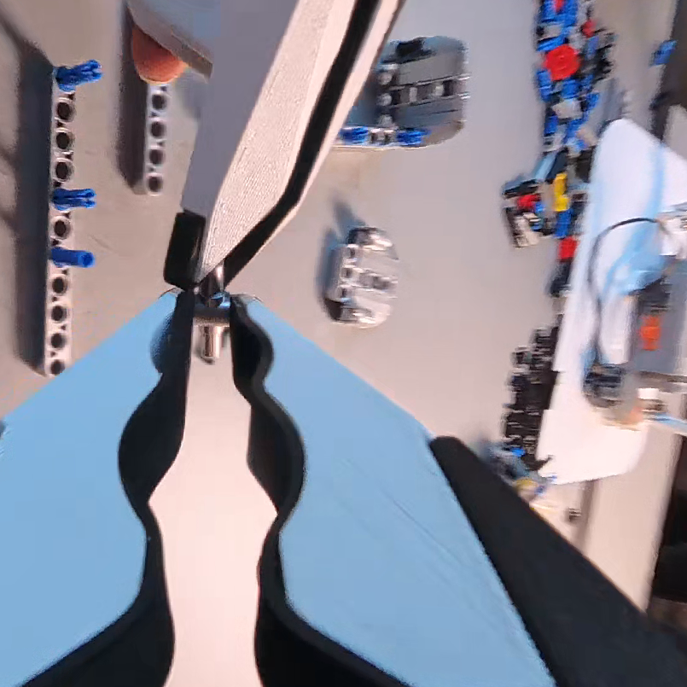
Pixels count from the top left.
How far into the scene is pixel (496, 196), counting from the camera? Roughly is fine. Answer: roughly 15 in
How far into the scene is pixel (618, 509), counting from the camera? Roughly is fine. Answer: roughly 23 in
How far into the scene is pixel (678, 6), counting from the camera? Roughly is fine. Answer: roughly 20 in
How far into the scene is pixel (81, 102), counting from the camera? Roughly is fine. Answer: roughly 8 in
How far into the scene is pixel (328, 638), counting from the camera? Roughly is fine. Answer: roughly 3 in
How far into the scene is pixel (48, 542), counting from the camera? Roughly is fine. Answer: roughly 3 in
